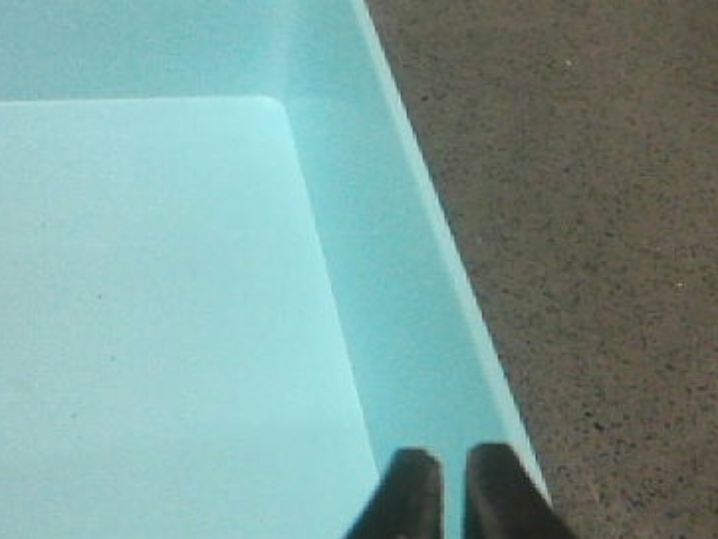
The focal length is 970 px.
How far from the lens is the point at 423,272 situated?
0.260m

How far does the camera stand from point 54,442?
31.3cm

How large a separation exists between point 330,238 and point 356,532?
0.913 feet

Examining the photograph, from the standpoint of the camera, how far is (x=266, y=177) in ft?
1.328

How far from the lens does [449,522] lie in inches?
3.80

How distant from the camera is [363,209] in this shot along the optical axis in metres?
0.317

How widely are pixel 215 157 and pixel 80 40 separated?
0.068 m

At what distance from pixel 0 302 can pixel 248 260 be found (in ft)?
0.278

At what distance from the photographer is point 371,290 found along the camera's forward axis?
31.1 centimetres

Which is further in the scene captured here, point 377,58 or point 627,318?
point 627,318

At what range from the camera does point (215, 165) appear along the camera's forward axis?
406 mm

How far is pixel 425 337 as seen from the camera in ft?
0.855

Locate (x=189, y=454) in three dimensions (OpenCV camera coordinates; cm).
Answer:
(-5.3, 5.8, 31.4)

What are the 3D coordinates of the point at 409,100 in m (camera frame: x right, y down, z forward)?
(0.024, -0.080, 0.461)

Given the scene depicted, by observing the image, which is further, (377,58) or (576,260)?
(576,260)

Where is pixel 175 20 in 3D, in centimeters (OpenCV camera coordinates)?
(-7.3, -10.0, 40.4)

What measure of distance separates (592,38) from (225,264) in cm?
25.9

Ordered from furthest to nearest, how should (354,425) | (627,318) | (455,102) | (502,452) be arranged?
(455,102)
(627,318)
(354,425)
(502,452)

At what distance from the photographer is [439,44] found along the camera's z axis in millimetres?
497

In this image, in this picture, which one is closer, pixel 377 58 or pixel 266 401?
pixel 377 58

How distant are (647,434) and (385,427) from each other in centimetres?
10.4

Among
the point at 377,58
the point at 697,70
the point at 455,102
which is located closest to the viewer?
the point at 377,58
